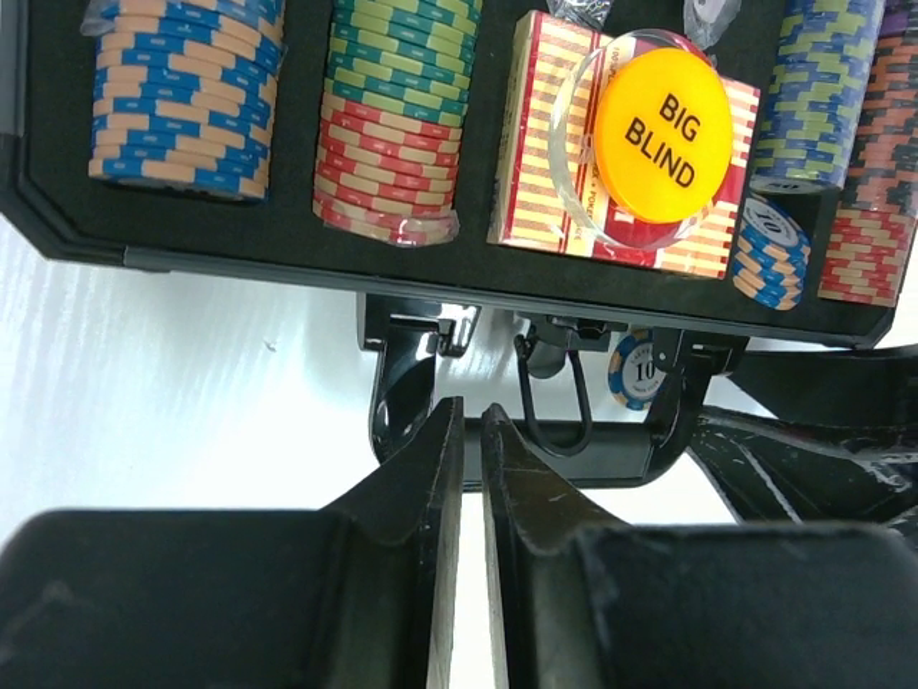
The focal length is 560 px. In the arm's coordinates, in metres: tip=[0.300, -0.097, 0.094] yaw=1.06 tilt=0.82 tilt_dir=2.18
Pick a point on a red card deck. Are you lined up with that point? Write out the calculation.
Red card deck: at (534, 180)
Going straight down, the gripper lands at: (388, 367)
Gap right in the image ≈ 0.020 m
Gap up in the image ≈ 0.063 m
Image right, in the arm's axes = (cos(yaw), sin(yaw)) = (cos(1.06), sin(1.06)) = (0.489, 0.872)
Image up, in the arm's axes = (-sin(yaw), cos(yaw)) = (-0.872, 0.489)
Move = gap right * image right + gap up * image up = 0.020 * (0.489, 0.872) + 0.063 * (-0.872, 0.489) = (-0.045, 0.048) m
Goal = tip + move = (0.300, -0.097) + (-0.045, 0.048) = (0.255, -0.049) m
Length of the move = sqrt((-0.045)^2 + 0.048^2) = 0.066 m
Lined up (within 0.02 m)? 0.066 >= 0.02, so no
